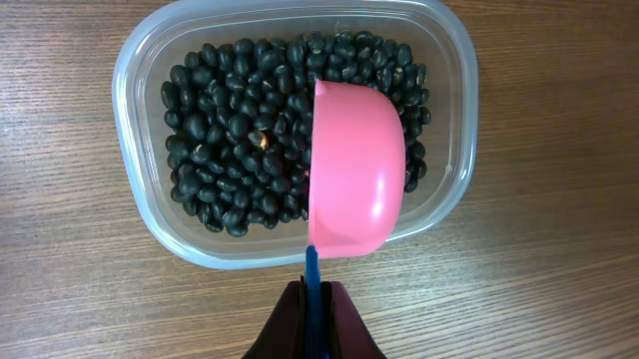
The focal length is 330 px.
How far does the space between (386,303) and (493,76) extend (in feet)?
0.639

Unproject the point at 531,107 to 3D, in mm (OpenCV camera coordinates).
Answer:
(169, -56, 251)

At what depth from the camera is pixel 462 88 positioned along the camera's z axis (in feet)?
0.511

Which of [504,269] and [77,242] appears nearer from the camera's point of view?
[77,242]

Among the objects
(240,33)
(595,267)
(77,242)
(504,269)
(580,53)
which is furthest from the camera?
(595,267)

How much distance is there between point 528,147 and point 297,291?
25.5cm

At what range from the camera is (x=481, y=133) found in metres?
0.247

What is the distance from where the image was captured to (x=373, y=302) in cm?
26.1

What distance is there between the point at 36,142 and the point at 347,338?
0.211 metres

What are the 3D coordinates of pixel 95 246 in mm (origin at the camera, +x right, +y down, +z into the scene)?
(-140, 43, 203)

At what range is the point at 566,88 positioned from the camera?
0.254 meters

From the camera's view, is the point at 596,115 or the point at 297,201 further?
the point at 596,115

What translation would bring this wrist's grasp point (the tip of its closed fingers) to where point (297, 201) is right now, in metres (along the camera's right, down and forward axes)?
(-0.009, -0.023, 0.068)

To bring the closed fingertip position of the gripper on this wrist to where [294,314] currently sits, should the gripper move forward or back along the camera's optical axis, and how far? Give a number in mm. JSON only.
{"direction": "back", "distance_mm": 23}

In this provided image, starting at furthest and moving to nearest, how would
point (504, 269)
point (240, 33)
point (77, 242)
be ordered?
point (504, 269), point (77, 242), point (240, 33)

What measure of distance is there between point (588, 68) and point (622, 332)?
287mm

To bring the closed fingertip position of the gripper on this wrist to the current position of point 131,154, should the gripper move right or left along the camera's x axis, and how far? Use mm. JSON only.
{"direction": "left", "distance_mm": 73}

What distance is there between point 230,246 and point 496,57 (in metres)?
0.226

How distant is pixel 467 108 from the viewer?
15.8 centimetres

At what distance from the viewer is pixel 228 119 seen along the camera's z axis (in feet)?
0.487

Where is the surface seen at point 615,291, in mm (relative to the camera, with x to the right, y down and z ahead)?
(302, 114, 324)

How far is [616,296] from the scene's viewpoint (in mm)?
326

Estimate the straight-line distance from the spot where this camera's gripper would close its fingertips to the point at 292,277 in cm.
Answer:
15.1

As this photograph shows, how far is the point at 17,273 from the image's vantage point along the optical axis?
0.196m

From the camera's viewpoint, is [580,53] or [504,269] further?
[504,269]

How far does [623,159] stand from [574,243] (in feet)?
0.281

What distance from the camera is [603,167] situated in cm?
28.2
